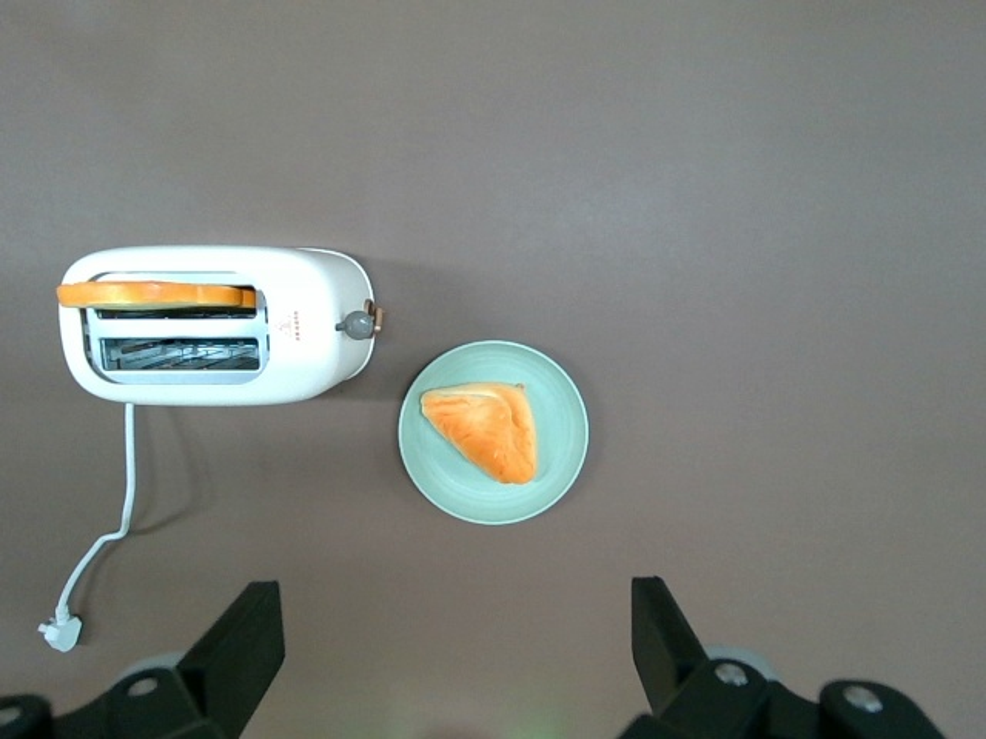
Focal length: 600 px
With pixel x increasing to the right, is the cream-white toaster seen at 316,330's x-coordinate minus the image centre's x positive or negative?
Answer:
negative
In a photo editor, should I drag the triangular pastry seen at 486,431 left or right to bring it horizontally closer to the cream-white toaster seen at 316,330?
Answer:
left
